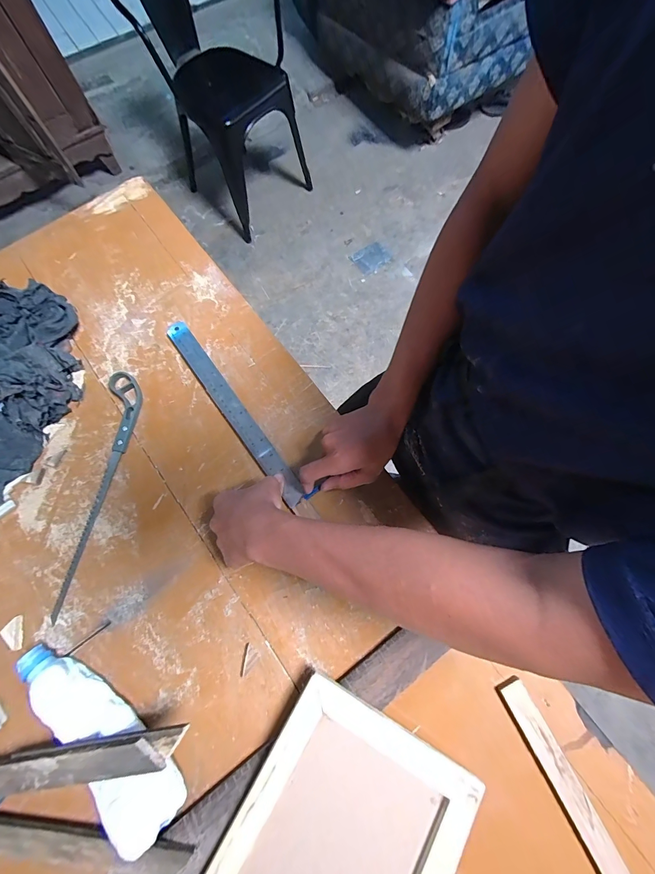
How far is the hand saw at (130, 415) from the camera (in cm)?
46.4
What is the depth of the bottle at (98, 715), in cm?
36.8
